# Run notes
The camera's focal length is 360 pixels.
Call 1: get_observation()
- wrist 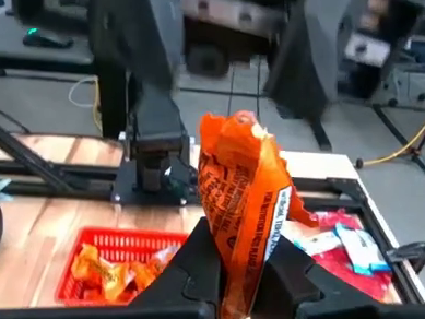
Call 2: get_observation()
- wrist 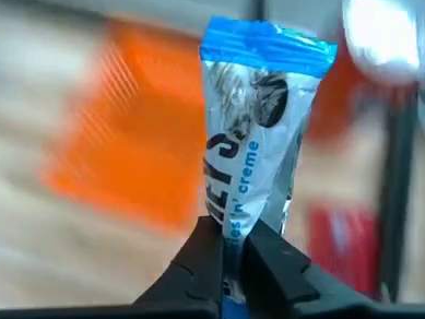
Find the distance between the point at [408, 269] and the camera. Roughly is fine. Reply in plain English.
The distance between the lens and the point at [408, 269] is 0.3 m.
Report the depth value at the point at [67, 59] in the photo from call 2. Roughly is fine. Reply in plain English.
The point at [67, 59] in the photo from call 2 appears at a camera distance of 0.4 m.
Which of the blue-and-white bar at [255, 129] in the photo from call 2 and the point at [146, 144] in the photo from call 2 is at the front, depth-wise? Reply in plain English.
Of the blue-and-white bar at [255, 129] in the photo from call 2 and the point at [146, 144] in the photo from call 2, the one in front from the camera's view is the blue-and-white bar at [255, 129] in the photo from call 2.
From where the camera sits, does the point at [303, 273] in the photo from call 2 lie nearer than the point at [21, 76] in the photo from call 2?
yes
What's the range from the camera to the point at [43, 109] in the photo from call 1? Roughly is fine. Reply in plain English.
The range from the camera to the point at [43, 109] in the photo from call 1 is 2.4 m.
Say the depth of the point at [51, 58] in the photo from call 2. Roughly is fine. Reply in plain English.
Seen from the camera, the point at [51, 58] in the photo from call 2 lies at a depth of 0.4 m.
